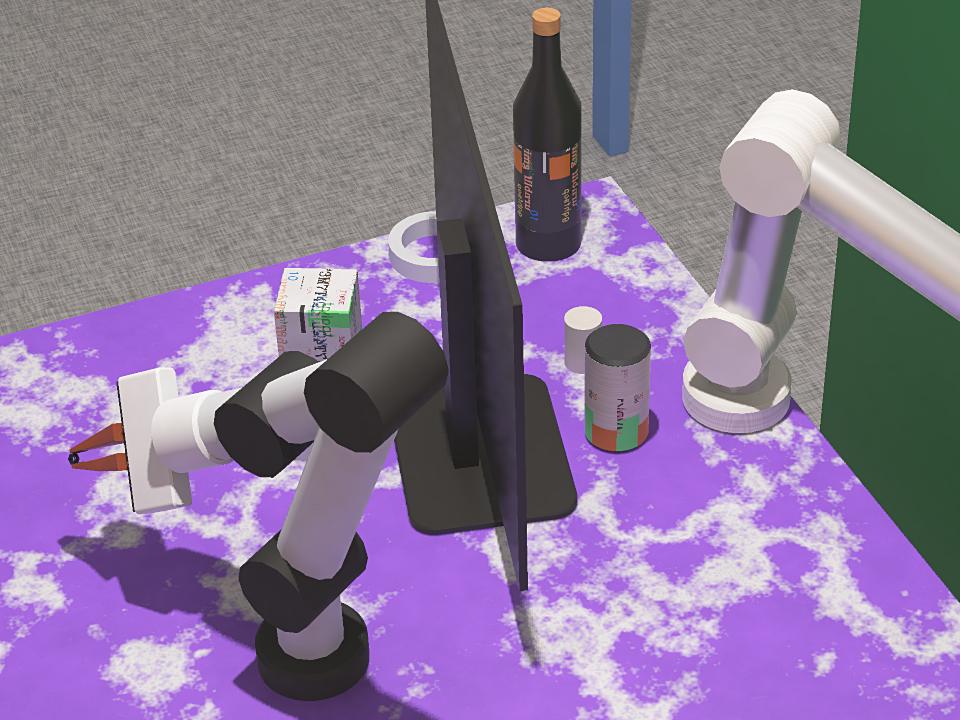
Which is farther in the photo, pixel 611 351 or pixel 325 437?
pixel 611 351

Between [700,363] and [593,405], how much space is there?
119mm

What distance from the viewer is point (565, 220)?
2.43 metres

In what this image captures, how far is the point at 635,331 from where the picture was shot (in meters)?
2.17

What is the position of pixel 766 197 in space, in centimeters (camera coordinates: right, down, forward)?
(27.0, -15.3, 203.1)

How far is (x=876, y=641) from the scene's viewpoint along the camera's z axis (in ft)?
6.56

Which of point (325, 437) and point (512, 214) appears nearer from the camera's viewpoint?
point (325, 437)

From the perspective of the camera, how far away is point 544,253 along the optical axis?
245.7 centimetres

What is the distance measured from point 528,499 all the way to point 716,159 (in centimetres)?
183.6

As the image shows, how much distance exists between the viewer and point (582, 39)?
420.2 cm

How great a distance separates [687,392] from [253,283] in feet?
1.74

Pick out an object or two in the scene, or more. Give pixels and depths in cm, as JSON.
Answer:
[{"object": "monitor", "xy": [478, 357], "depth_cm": 207.6}, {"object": "cylinder", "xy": [577, 334], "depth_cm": 227.5}]

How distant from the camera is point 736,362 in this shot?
2172mm

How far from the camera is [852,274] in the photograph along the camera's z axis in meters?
2.81

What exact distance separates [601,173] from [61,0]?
1254mm

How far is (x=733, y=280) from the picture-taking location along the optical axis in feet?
6.99

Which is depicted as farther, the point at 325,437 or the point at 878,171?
the point at 878,171

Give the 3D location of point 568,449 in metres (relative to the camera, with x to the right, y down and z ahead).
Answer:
(0.091, 0.092, 2.216)
